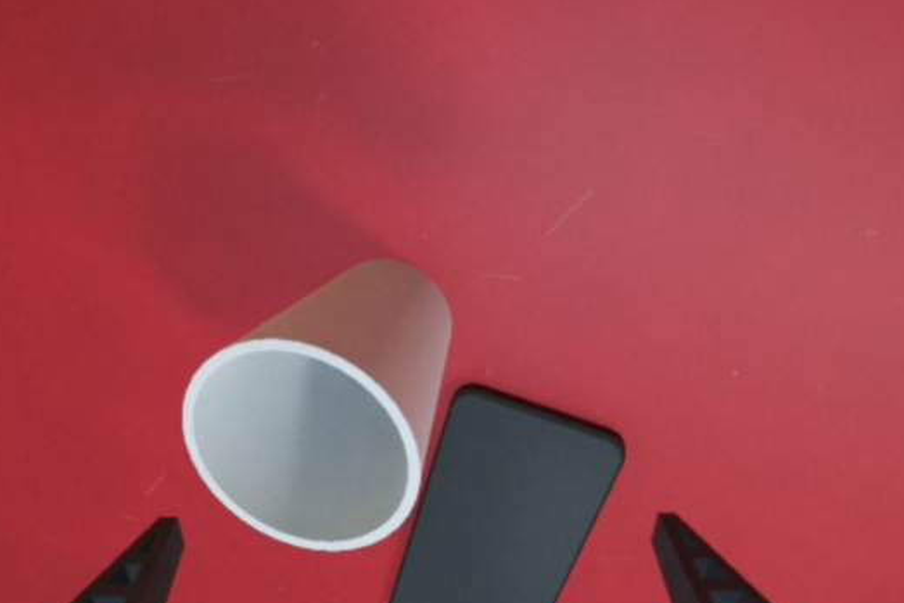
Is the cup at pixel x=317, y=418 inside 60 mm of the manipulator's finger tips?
No.
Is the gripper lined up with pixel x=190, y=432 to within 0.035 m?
No.
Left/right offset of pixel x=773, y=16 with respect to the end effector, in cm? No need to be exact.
Around 10 cm to the right.
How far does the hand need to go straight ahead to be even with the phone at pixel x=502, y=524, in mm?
106 mm or so.
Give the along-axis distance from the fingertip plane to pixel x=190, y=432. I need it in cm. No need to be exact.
6 cm.
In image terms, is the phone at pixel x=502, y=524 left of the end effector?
No.
